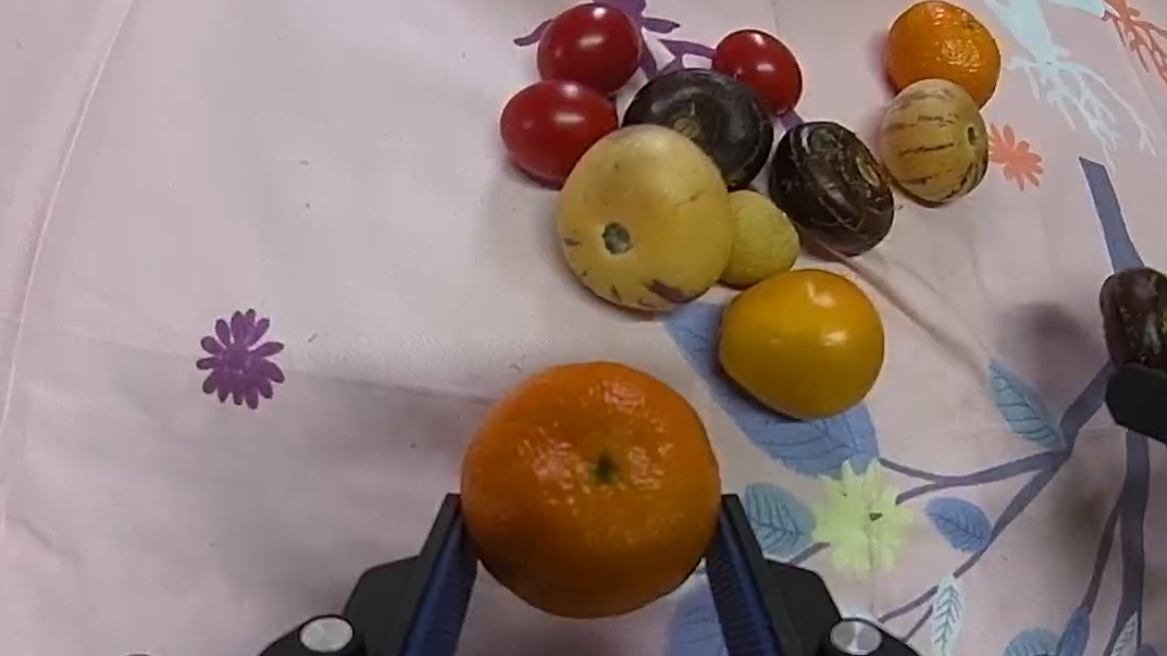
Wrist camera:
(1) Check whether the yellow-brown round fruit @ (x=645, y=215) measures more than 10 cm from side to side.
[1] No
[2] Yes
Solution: 1
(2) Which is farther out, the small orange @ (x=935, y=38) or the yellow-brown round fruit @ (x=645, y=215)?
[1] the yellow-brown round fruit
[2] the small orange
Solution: 2
